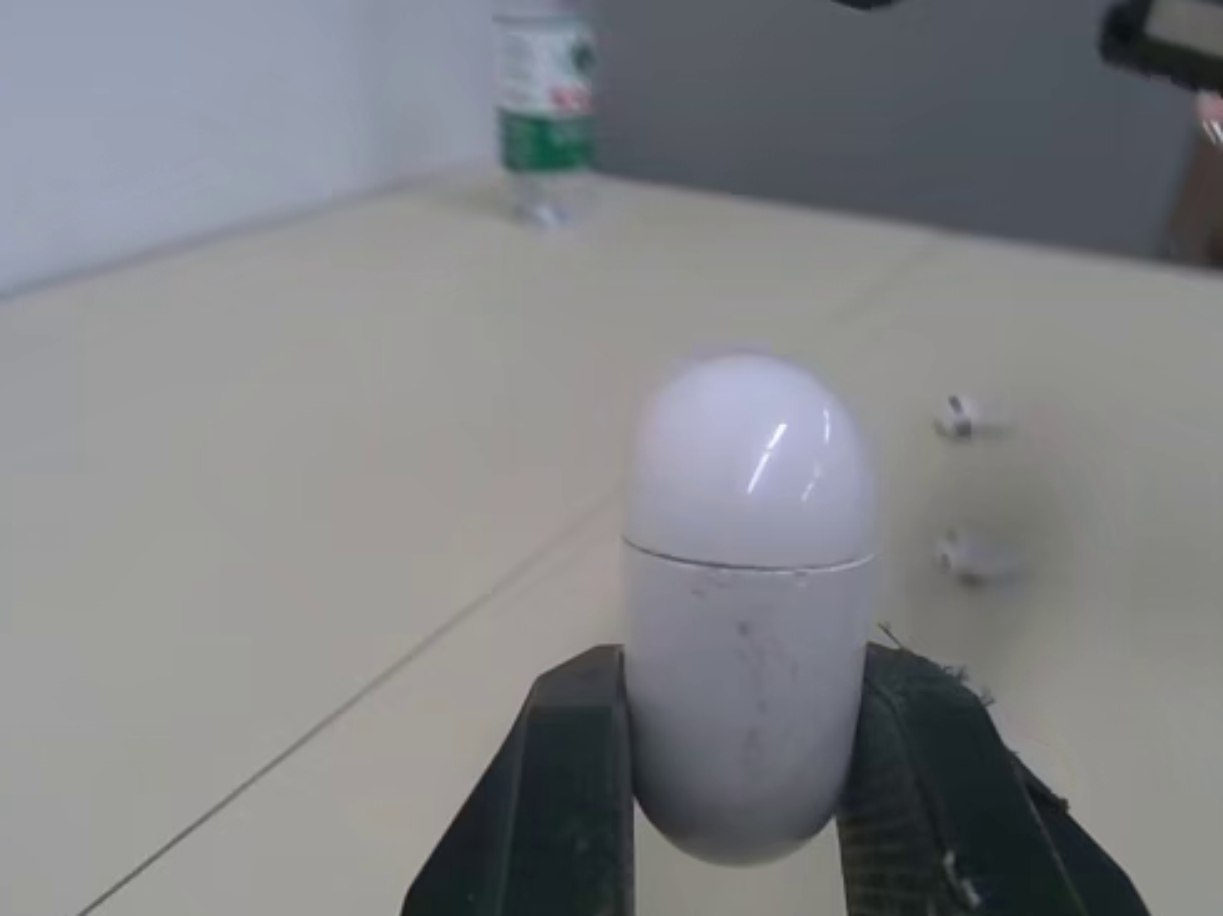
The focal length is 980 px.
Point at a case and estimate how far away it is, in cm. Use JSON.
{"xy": [747, 595], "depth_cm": 7.5}
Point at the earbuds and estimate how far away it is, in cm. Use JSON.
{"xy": [977, 552], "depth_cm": 32.4}
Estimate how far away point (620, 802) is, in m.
0.069
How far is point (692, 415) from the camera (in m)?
0.079
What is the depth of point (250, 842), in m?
0.224
